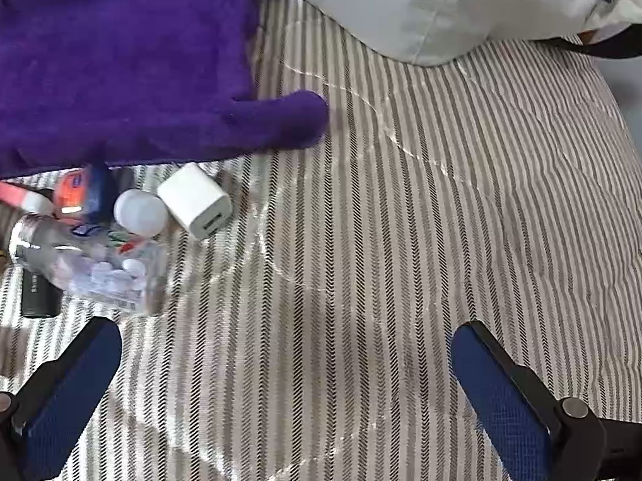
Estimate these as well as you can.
(1) To drag the white charger cube at [190, 195] toward the middle of the image, which side of it do you hold, left or right?
Solution: right
(2) If the white charger cube at [190, 195] were nudged away from the picture's centre line, which way would it travel, right or left?
Solution: left
